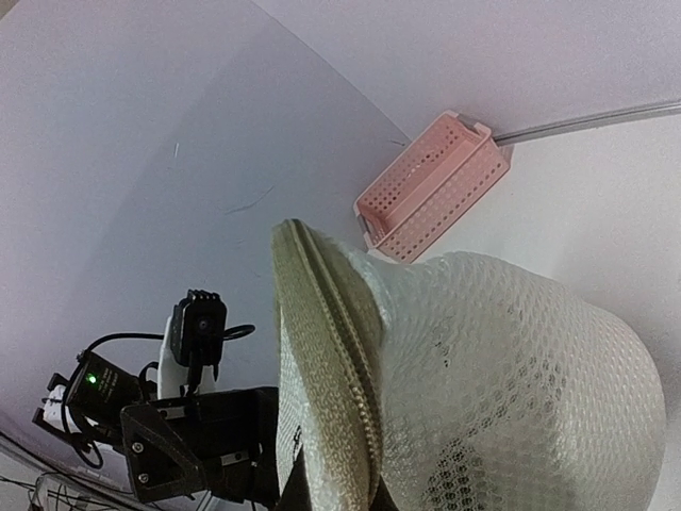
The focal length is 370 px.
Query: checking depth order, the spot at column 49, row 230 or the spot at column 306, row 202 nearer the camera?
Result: the spot at column 49, row 230
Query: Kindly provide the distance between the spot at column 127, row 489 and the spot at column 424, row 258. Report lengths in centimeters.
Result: about 77.1 cm
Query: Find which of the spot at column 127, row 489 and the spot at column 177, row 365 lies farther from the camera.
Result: the spot at column 127, row 489
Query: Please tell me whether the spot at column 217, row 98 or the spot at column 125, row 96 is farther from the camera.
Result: the spot at column 217, row 98
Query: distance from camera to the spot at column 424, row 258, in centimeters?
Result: about 64.0 cm
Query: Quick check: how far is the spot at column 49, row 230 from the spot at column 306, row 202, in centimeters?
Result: about 51.4 cm
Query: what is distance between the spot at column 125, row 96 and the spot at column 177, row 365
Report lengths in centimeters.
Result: about 57.3 cm
